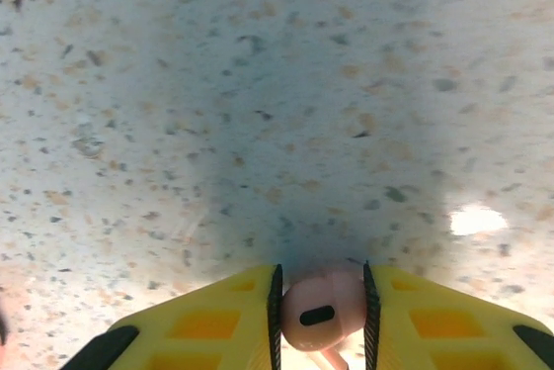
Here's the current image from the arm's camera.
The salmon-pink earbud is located 9 millimetres from the end effector's fingertips.
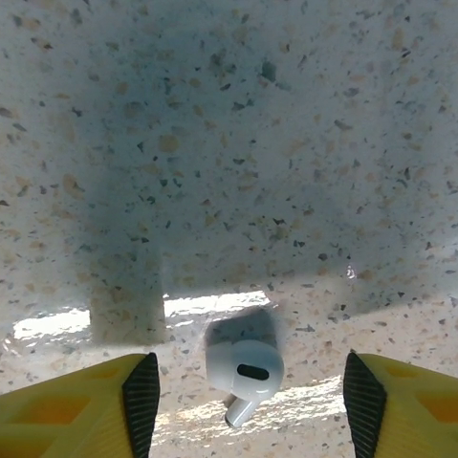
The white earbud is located 5 millimetres from the end effector's fingertips.
